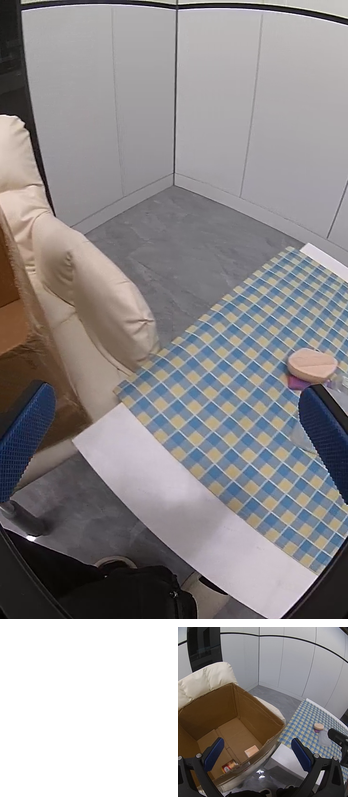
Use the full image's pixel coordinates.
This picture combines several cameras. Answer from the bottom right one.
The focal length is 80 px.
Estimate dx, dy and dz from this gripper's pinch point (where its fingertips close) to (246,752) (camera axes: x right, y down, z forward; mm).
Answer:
(-54, 115, 147)

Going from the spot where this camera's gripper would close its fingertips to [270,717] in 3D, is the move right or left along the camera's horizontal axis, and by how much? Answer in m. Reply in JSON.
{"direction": "right", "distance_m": 0.031}

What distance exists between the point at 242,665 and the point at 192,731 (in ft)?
3.568

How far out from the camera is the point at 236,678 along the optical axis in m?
1.053

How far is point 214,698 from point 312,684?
50.81 inches

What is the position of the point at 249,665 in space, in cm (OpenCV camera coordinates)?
(-21.3, -75.4, 112.7)

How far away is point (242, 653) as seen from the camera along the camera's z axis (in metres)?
0.887

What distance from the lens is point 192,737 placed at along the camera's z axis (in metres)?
0.269

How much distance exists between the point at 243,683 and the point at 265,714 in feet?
3.774

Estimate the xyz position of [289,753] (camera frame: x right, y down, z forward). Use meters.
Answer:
(0.115, 0.171, 0.290)

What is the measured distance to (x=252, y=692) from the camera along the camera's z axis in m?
1.414

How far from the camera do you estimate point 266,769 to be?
0.587 metres

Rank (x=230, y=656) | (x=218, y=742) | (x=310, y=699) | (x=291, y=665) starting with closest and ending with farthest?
(x=218, y=742)
(x=230, y=656)
(x=291, y=665)
(x=310, y=699)

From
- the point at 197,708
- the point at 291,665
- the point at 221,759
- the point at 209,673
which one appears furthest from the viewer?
the point at 291,665

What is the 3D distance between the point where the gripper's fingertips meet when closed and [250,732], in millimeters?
280

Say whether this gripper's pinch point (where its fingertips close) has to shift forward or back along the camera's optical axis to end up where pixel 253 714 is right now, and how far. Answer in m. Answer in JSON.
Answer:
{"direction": "forward", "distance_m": 0.179}

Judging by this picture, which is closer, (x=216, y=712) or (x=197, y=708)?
(x=197, y=708)

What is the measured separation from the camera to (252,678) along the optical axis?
136.8cm

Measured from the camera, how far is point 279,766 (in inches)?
11.18

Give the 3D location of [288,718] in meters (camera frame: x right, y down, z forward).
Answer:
(0.346, 0.081, 1.044)

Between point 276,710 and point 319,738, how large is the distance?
27.9cm

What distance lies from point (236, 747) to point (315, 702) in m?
1.378

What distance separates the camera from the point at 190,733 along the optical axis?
25.6 cm

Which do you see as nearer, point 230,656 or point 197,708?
point 197,708

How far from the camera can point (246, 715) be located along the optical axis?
0.360 m

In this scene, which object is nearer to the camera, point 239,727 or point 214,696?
point 214,696

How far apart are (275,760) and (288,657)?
4.238ft
